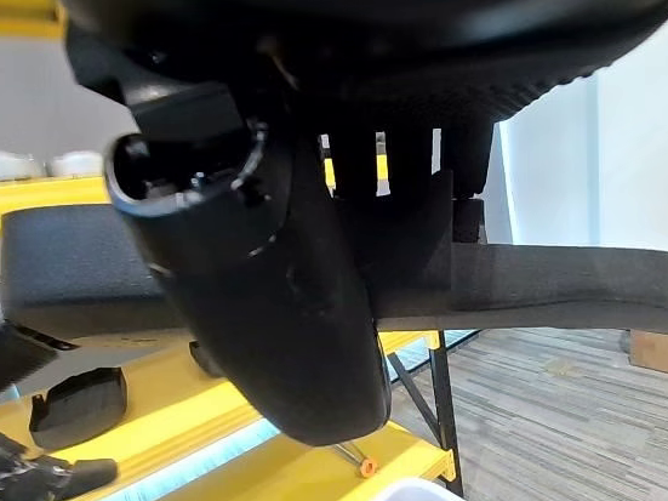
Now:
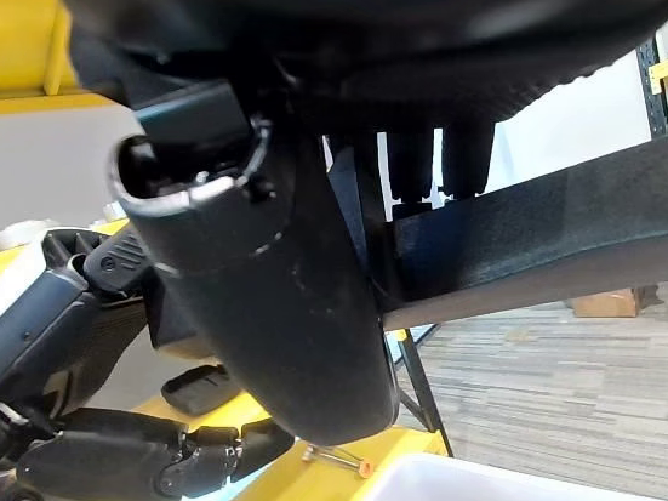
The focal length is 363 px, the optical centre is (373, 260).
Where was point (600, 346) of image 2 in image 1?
[651, 403]
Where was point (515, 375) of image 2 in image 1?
[547, 410]
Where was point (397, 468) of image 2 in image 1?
[397, 490]
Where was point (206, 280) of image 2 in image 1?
on the gripper
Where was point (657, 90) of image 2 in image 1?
out of view
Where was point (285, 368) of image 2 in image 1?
on the gripper
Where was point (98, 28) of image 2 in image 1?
on the gripper
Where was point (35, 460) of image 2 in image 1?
out of view
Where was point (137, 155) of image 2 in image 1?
on the gripper
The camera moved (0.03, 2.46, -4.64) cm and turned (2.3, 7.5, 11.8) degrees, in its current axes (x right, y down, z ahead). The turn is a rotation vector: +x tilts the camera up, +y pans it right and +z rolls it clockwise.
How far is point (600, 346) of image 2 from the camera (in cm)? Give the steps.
Same point in image 1: (651, 403)
Lens distortion: small
With the camera's turn undone = (651, 403) rotated by (-2.3, -7.5, -11.8) degrees = (607, 355)
Parallax in y = 355 - 346 = 9 px, too small to triangulate
Depth ≈ 133.6 cm
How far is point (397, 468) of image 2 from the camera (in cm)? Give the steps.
Same point in image 1: (397, 490)
Lens distortion: small
With the camera's turn undone = (397, 490) rotated by (-2.3, -7.5, -11.8) degrees = (399, 504)
Parallax in y = 504 - 468 = 36 px
Pixels from centre = 504 - 260 = 244 px
Depth = (focal length · move down - pixels from centre · move ahead) / parallax = (363 · 2.46 - 244 · (-4.64)) / 36 = (892.98 - (-1132.16)) / 36 = 2025.14 / 36 = 56.3 cm
